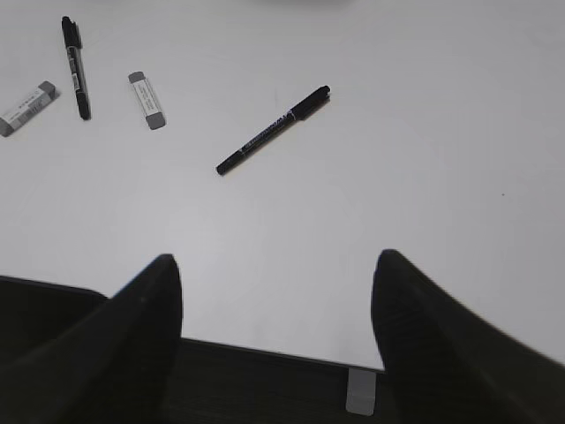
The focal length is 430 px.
For a narrow frame that holds only half the photo, left or right, which half should go in so the grey-and-white eraser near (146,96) is included?

left

For someone behind the camera facing the same way, is the grey-and-white eraser on their left-hand side?

yes

